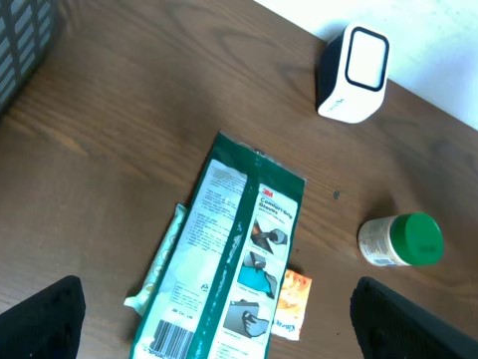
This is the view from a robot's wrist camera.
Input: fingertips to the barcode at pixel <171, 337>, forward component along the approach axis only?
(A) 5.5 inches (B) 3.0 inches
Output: (A)
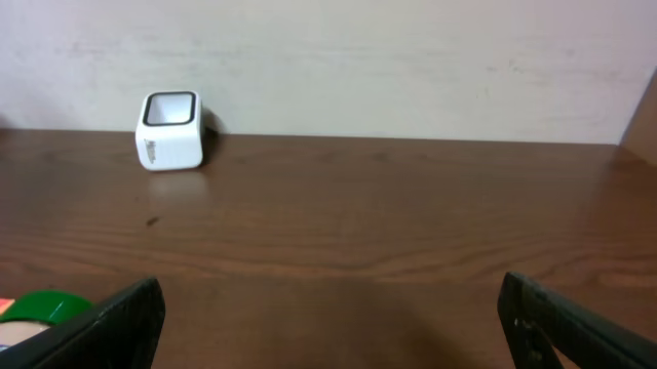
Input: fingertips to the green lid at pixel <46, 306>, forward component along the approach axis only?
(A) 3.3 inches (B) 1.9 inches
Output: (A)
